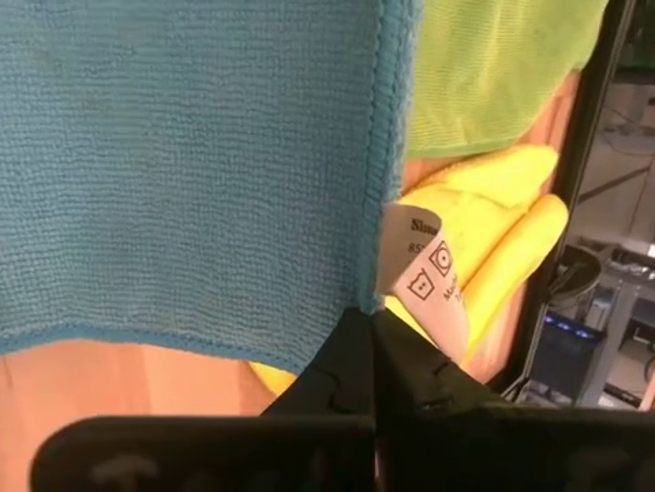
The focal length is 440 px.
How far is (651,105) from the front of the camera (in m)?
2.639

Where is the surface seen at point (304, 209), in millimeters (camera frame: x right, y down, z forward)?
(-6, -10, 124)

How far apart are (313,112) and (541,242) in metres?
0.337

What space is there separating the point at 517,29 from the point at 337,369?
290mm

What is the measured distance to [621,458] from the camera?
36 mm

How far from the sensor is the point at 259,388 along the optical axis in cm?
22.9

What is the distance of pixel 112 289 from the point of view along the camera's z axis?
0.142 m

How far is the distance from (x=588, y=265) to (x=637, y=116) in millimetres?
2849

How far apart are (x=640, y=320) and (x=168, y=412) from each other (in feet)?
11.732

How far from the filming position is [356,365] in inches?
2.92

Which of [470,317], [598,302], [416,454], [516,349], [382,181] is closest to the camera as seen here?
[416,454]

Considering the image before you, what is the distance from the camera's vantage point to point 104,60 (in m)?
0.122

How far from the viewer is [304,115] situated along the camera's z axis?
120 mm

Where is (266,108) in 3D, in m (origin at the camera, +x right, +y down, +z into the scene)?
(-0.017, -0.038, 0.122)

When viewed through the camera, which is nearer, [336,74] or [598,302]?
[336,74]

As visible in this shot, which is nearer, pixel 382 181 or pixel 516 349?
pixel 382 181

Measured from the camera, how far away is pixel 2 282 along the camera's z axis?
126mm

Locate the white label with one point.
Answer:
(426,279)
